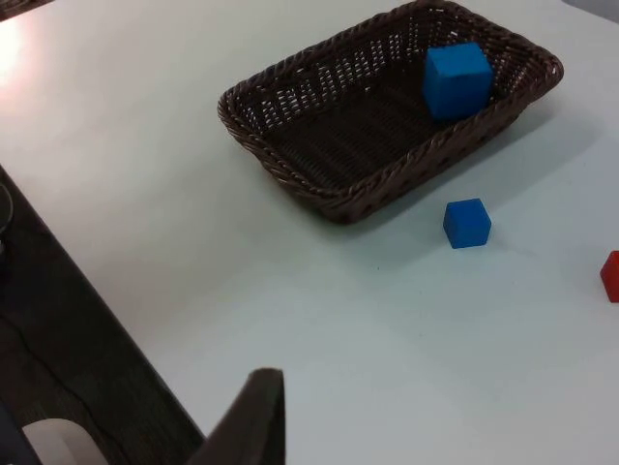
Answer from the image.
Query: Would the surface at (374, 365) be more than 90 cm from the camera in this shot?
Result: no
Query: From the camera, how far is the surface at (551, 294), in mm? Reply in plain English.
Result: The surface at (551, 294) appears at a camera distance of 477 mm.
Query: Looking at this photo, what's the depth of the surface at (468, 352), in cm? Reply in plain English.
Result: From the viewpoint of this photo, the surface at (468, 352) is 44.6 cm away.
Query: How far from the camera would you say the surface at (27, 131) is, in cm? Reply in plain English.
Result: From the viewpoint of this photo, the surface at (27, 131) is 65.7 cm away.
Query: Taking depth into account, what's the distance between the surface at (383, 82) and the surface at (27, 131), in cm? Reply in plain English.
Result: A string stretched from the surface at (383, 82) to the surface at (27, 131) would measure 39.6 cm.
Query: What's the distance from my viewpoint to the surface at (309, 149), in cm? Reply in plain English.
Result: The distance between the lens and the surface at (309, 149) is 59.2 cm.
